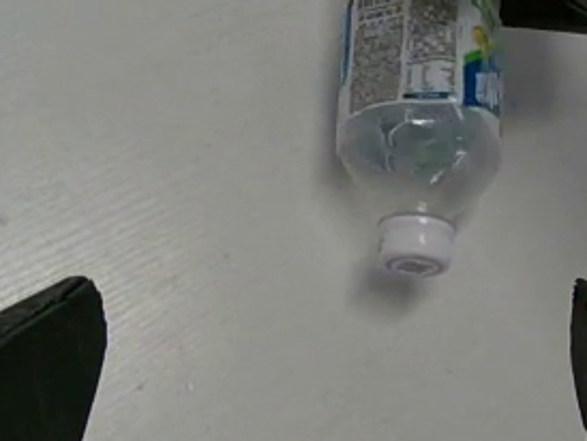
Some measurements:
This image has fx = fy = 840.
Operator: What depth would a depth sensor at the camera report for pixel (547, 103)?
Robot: Roughly 0.445 m
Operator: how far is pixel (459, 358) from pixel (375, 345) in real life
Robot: Roughly 0.041 m
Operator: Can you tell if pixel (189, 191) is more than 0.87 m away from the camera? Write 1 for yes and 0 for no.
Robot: 0
